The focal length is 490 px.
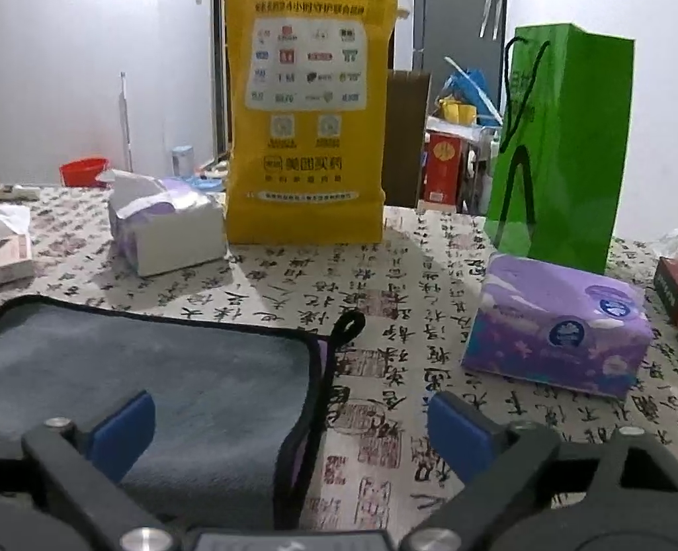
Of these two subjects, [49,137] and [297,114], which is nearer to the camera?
[297,114]

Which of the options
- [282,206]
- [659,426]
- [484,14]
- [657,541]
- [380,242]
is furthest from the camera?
[484,14]

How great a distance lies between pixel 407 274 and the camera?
19.81 inches

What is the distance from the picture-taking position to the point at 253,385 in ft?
1.030

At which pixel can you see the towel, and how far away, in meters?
[133, 374], 0.314 meters

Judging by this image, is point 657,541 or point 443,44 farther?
point 443,44

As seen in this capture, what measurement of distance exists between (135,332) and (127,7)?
280.8cm

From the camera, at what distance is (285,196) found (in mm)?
516

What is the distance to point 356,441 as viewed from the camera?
0.959 feet

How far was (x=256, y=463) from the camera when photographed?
22.7 centimetres

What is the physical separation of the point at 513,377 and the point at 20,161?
353.7 cm

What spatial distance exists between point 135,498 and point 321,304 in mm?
256

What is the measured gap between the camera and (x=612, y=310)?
313 millimetres

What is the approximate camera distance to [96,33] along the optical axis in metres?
2.461

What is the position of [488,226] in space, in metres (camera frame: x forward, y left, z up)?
(0.612, -0.193, 0.063)

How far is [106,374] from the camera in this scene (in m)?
0.309

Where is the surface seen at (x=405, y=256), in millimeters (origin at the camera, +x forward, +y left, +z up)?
(544, -74, 20)

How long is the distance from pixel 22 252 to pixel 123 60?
2.594 metres
